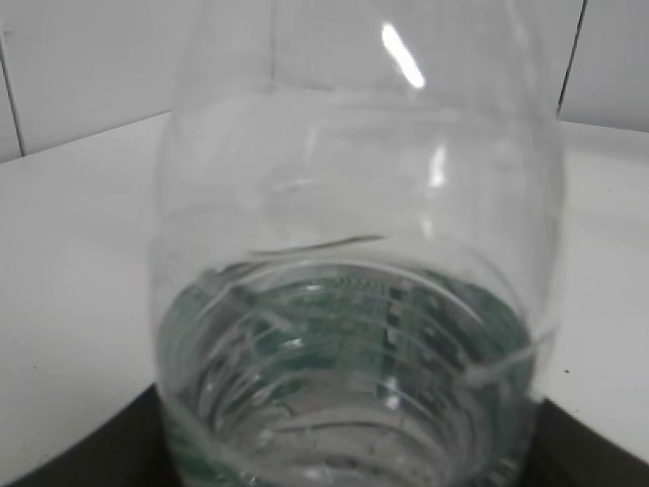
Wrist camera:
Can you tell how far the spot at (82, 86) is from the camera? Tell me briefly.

Maybe 45.1 centimeters.

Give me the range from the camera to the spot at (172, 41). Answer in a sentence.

The depth is 54.2 centimeters.

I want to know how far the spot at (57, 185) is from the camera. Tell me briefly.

36.1 centimeters.

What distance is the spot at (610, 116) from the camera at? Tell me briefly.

Roughly 63.6 centimeters from the viewpoint.

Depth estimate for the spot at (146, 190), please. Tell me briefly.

Somewhere near 36.3 centimeters.

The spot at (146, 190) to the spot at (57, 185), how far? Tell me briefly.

Around 6.3 centimeters.

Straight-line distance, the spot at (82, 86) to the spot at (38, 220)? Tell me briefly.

Estimated: 18.7 centimeters.

